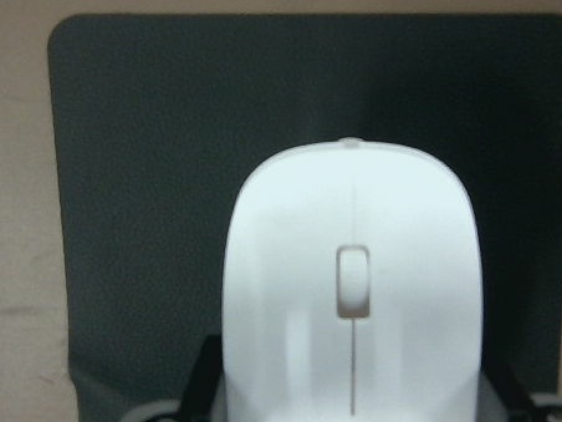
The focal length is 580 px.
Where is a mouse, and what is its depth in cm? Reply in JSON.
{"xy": [352, 310], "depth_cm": 13.2}
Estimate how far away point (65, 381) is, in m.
0.198
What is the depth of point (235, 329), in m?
0.134
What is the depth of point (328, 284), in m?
0.132
